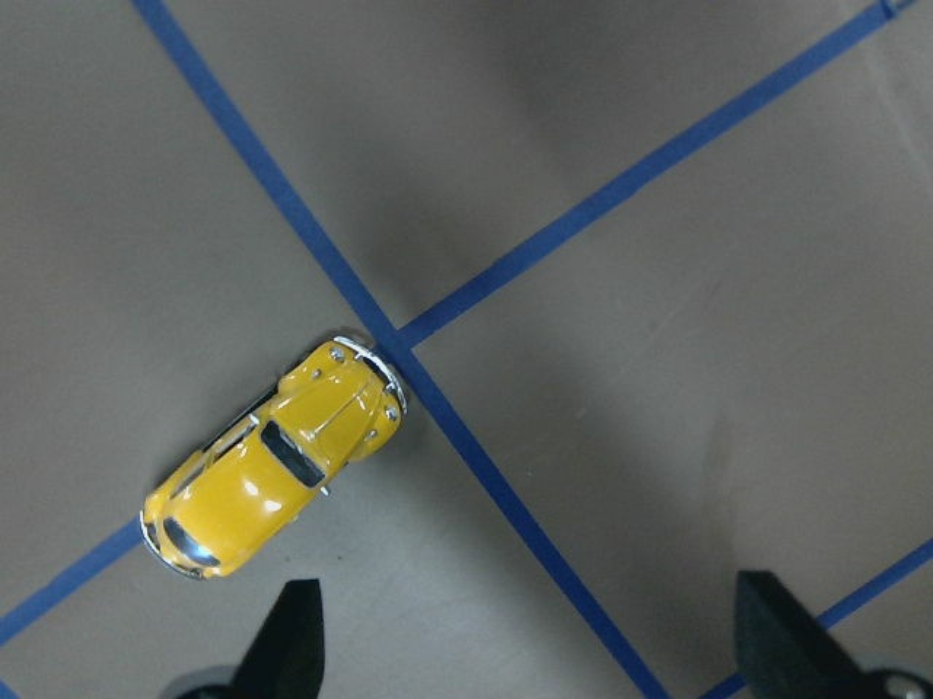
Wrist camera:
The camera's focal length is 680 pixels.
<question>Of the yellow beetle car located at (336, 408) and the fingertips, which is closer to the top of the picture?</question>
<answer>The yellow beetle car located at (336, 408) is nearer the top of the picture than the fingertips.</answer>
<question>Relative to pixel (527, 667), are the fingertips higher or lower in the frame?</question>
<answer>In the frame, the fingertips appear higher than pixel (527, 667).</answer>
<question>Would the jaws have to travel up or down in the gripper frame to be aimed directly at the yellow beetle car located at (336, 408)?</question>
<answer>For pointing at the yellow beetle car located at (336, 408), the required vertical shift in gripper coordinates is up.</answer>
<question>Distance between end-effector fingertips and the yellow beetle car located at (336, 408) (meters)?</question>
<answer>About 0.131 m from the yellow beetle car located at (336, 408).</answer>
